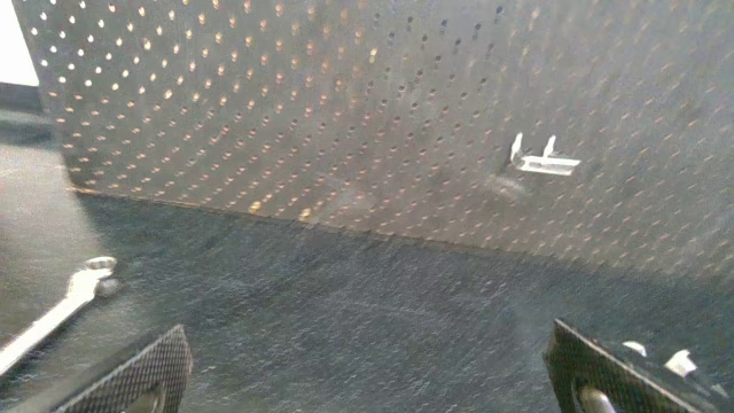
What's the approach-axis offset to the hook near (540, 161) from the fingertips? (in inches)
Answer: 9.5 inches
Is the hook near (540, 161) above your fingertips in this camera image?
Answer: yes
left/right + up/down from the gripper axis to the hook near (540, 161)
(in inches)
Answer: right by 5.5 inches / down by 1.3 inches
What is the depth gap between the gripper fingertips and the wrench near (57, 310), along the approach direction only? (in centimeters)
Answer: 12.2 centimeters
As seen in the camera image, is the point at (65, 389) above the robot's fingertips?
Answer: no
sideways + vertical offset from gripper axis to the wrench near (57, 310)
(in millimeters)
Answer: left by 230 millimeters / down by 113 millimeters
